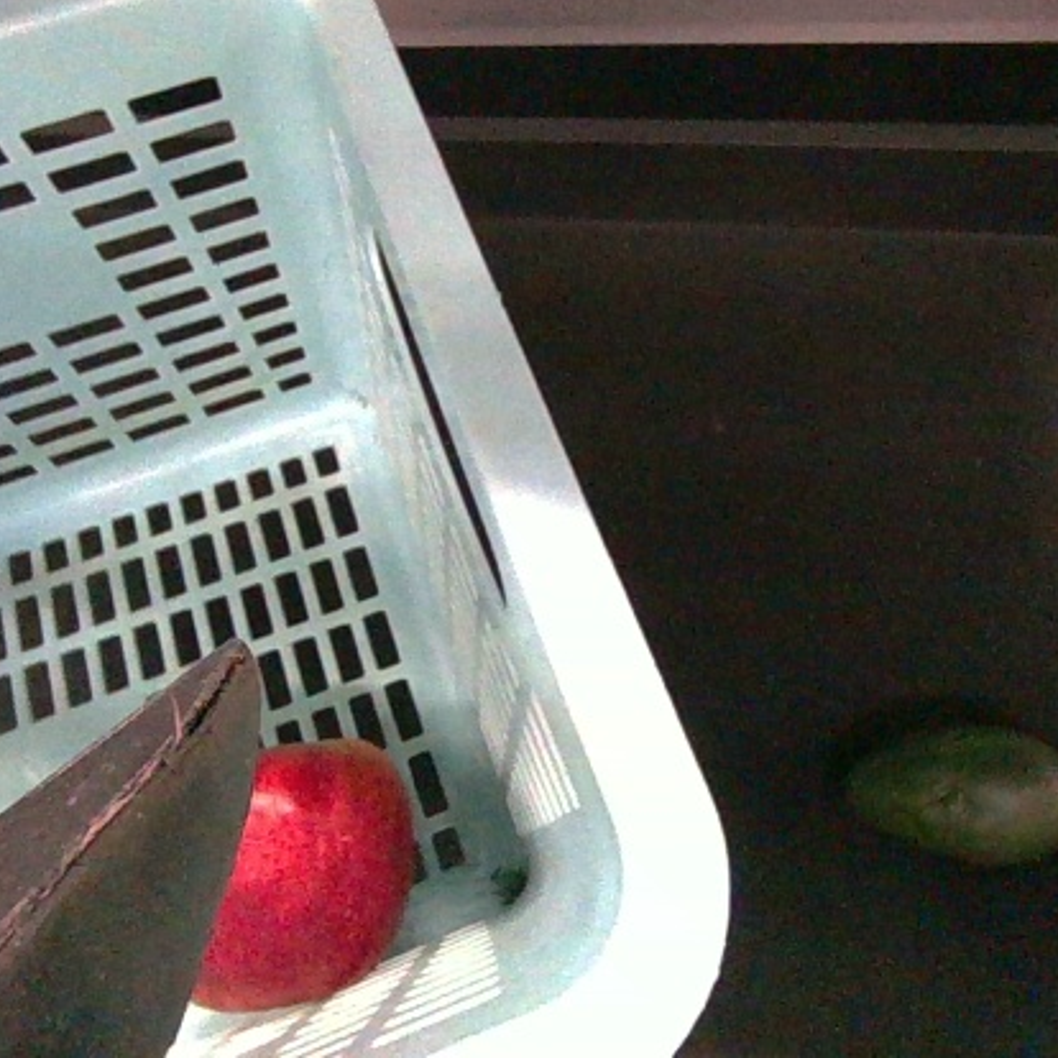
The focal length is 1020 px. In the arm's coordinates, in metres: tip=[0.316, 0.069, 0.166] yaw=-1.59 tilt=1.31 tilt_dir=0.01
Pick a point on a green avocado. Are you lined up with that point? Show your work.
Green avocado: pixel (974, 790)
Going straight down, the gripper lands at: (693, 972)
Offset right in the image ≈ 0.120 m
Offset up in the image ≈ 0.148 m
Image right, in the arm's axes = (cos(yaw), sin(yaw)) = (cos(-1.59), sin(-1.59)) = (-0.019, -1.000)
Image up, in the arm's axes = (-sin(yaw), cos(yaw)) = (1.000, -0.019)
Move = offset right · image right + offset up · image up = 0.120 · (-0.019, -1.000) + 0.148 · (1.000, -0.019) = (0.146, -0.123) m
Target = tip + move = (0.316, 0.069) + (0.146, -0.123) = (0.462, -0.054) m
Distance to move = √(0.146² + (-0.123)²) = 0.191 m
Lined up (within 0.02 m)? 0.191 ≥ 0.02, so no
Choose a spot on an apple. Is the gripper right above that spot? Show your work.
Apple: pixel (315, 867)
Going straight down, the gripper lands at: (693, 972)
Offset right in the image ≈ -0.102 m
Offset up in the image ≈ 0.060 m
Image right, in the arm's axes = (cos(yaw), sin(yaw)) = (cos(-1.59), sin(-1.59)) = (-0.019, -1.000)
Image up, in the arm's axes = (-sin(yaw), cos(yaw)) = (1.000, -0.019)
Move = offset right · image right + offset up · image up = -0.102 · (-0.019, -1.000) + 0.060 · (1.000, -0.019) = (0.062, 0.101) m
Target = tip + move = (0.316, 0.069) + (0.062, 0.101) = (0.378, 0.170) m
Distance to move = √(0.062² + 0.101²) = 0.119 m
Lined up (within 0.02 m)? 0.119 ≥ 0.02, so no
